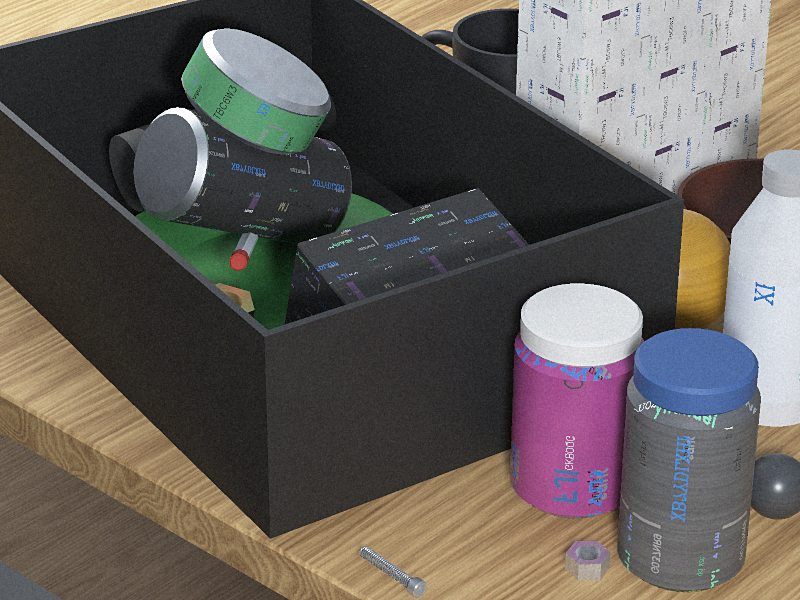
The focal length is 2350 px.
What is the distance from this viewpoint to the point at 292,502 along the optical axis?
1.191 metres

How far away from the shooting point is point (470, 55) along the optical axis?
1.502 metres

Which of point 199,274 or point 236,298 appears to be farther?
point 236,298

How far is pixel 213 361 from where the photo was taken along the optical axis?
1192mm

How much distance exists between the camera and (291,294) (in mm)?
1302

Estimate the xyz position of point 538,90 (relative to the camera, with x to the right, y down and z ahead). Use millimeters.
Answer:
(84, -127, 1429)

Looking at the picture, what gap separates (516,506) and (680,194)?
0.311m

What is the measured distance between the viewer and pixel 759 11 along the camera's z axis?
58.17 inches

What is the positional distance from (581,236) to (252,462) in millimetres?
208

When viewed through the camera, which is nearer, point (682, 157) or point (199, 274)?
point (199, 274)

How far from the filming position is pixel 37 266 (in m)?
1.367

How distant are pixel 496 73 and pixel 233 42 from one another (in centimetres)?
20.1

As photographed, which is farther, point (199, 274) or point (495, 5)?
point (495, 5)

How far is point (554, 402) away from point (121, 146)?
395 mm

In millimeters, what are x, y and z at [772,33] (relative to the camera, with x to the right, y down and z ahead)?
(276, -197, 1740)

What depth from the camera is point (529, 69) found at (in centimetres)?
142.9

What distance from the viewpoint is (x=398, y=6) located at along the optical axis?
1780 millimetres
